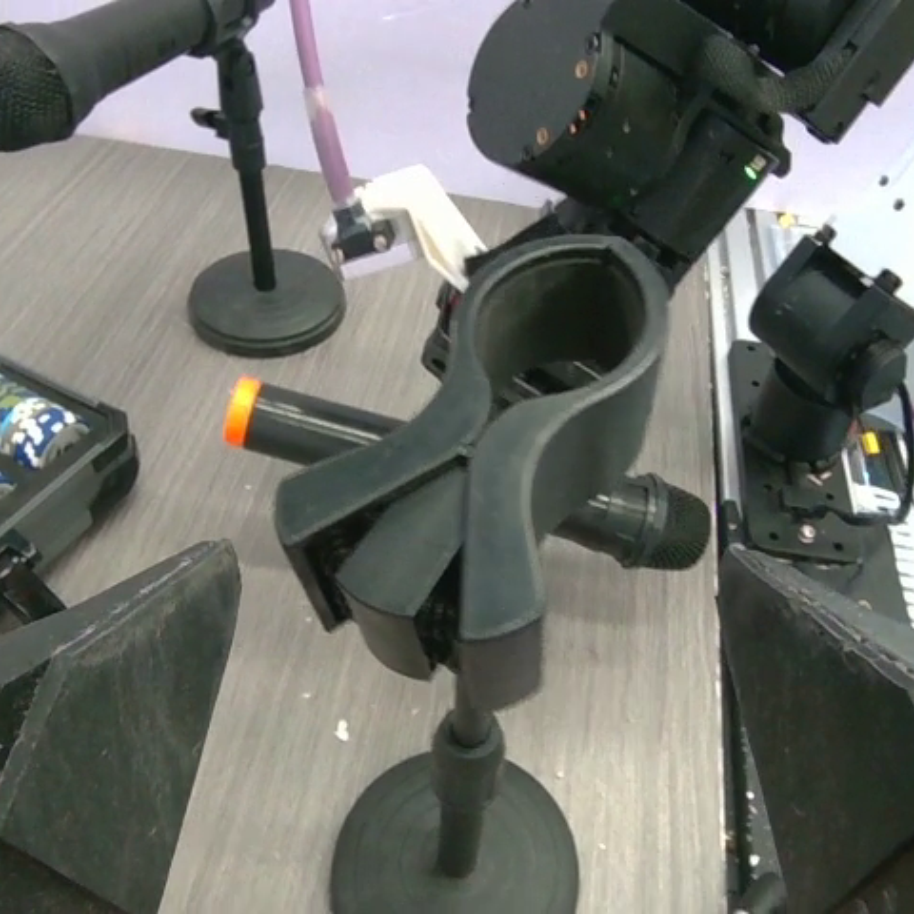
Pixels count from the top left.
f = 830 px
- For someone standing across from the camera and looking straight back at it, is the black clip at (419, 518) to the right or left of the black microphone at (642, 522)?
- right
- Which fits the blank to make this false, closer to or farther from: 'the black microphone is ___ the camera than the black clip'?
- closer to
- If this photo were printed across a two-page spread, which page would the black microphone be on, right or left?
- right
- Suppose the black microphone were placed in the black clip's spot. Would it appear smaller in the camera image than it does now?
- no
